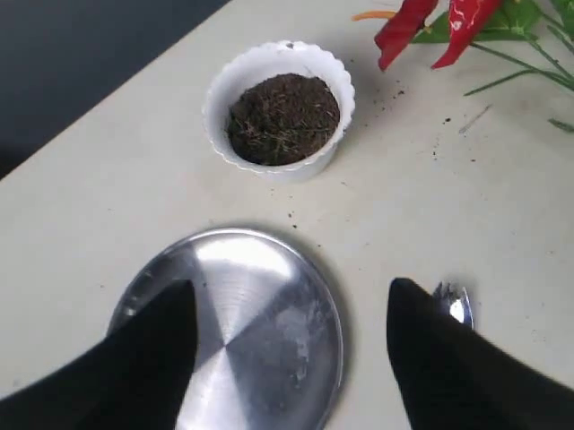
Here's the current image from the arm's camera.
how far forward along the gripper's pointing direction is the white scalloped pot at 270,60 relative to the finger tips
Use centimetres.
30.3
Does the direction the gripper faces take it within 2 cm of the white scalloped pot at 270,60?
Nope
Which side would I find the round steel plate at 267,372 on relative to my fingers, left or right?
left
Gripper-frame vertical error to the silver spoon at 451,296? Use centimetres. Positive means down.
12.7
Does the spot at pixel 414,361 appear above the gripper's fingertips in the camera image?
Nope
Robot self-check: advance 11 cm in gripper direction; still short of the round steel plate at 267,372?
Yep
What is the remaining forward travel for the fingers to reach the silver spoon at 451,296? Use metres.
0.201
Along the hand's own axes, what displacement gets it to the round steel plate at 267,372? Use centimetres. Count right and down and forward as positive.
[-1.6, 18.9, 18.5]
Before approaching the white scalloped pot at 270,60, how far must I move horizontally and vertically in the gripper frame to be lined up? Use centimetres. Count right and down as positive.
[-1.5, -4.6]
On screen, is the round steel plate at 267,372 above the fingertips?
Nope
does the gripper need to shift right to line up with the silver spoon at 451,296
Yep
